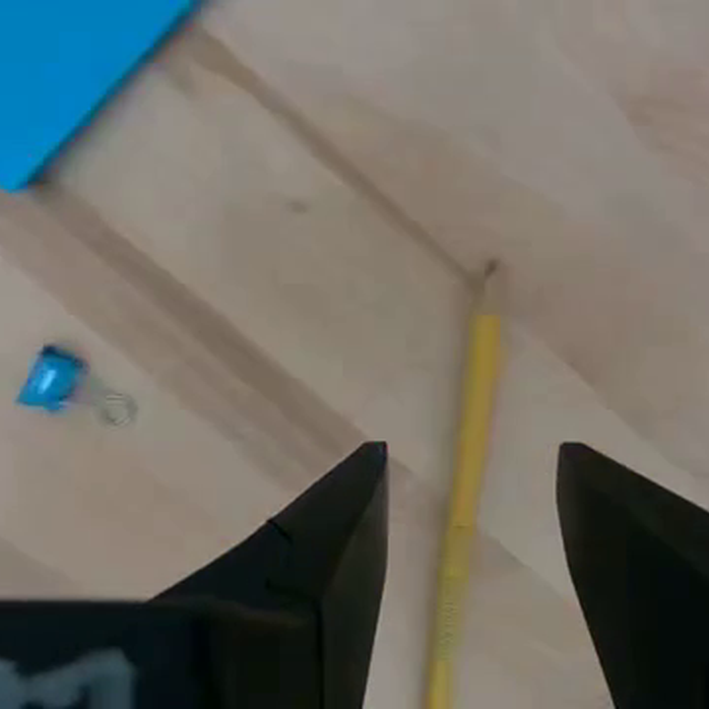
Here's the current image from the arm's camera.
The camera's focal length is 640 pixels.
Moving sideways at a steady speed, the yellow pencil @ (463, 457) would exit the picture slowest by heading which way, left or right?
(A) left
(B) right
(A) left

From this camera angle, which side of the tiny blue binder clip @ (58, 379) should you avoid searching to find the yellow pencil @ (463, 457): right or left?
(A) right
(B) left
(B) left

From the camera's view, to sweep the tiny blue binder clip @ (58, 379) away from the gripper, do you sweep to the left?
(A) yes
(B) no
(A) yes

